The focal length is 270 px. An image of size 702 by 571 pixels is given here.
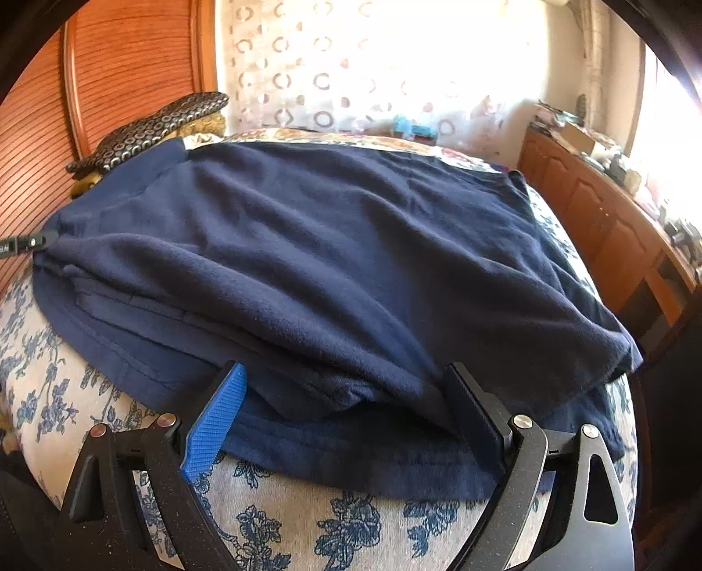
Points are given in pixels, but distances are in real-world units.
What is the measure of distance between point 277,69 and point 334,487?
230.5 centimetres

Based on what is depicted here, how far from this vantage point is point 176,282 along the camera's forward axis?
0.132 m

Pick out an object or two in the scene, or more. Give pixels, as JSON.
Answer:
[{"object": "bed", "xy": [272, 518]}]

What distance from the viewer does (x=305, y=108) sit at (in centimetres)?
172.3

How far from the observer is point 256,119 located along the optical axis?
182.1cm

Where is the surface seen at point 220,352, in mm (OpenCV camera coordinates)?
(-59, 29, 116)

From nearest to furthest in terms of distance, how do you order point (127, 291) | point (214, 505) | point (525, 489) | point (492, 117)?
point (525, 489) < point (214, 505) < point (127, 291) < point (492, 117)

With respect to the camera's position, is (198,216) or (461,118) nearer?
(198,216)

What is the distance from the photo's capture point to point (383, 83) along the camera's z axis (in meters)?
1.502

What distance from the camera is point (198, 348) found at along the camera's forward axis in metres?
0.117

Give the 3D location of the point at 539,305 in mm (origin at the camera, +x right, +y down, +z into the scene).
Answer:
(100, 8, 113)

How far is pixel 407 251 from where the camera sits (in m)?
0.168

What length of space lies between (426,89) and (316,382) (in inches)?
82.60

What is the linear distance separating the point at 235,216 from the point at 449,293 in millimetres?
168

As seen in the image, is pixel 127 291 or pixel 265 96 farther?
pixel 265 96

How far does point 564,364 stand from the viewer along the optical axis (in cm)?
9.3

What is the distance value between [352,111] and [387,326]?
2.080m

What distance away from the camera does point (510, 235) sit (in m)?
0.176
